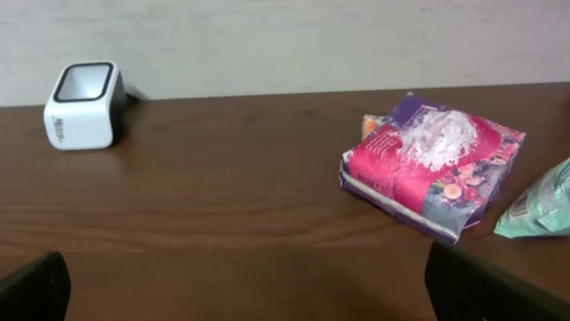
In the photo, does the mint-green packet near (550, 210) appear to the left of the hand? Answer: nope
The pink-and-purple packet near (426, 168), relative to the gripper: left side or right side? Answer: Looks like right.
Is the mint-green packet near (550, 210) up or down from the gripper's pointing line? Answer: To aim directly at the mint-green packet near (550, 210), the end effector must shift, in its own frame, down.
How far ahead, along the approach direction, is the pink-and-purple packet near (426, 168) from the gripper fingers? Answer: About 0.205 metres along the axis.
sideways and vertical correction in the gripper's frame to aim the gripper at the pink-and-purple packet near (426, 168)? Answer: It's 0.163 metres to the right and 0.073 metres down.
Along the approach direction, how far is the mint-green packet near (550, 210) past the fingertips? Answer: 0.173 metres in the pointing direction.
